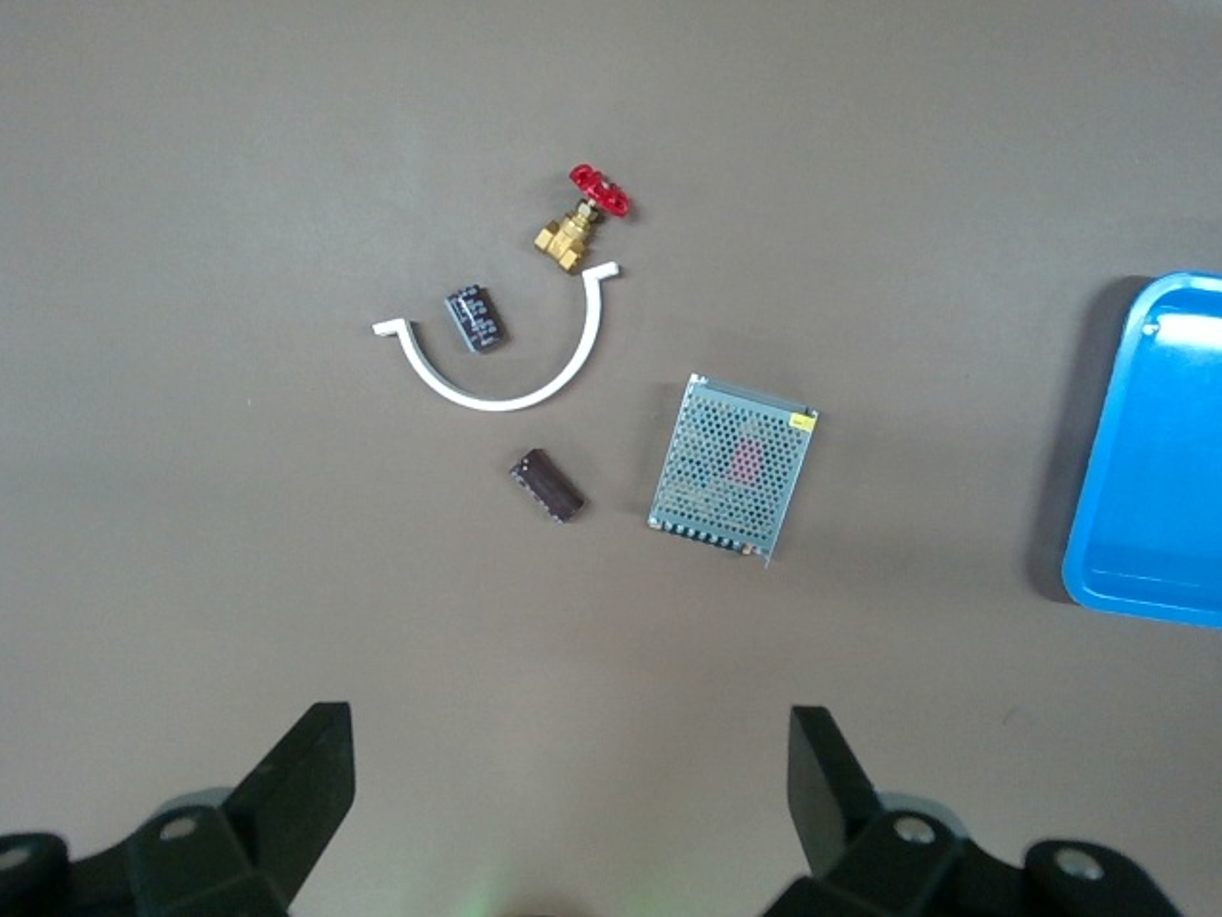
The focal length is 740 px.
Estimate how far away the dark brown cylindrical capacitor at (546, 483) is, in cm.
60.1
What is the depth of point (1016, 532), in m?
0.606
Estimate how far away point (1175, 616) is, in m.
0.579
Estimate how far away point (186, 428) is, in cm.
63.2
